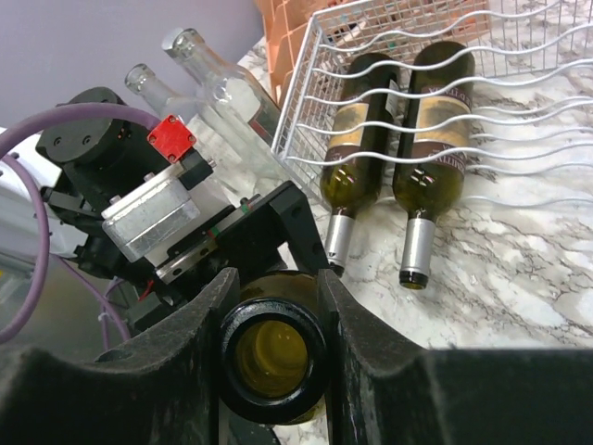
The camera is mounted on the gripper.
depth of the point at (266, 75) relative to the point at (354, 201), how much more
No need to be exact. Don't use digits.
eleven inches
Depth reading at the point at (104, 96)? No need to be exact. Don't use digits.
ten inches
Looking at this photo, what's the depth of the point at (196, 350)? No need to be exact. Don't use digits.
three inches
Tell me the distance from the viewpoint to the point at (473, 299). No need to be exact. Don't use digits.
sixteen inches
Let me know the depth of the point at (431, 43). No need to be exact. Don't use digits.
twenty inches
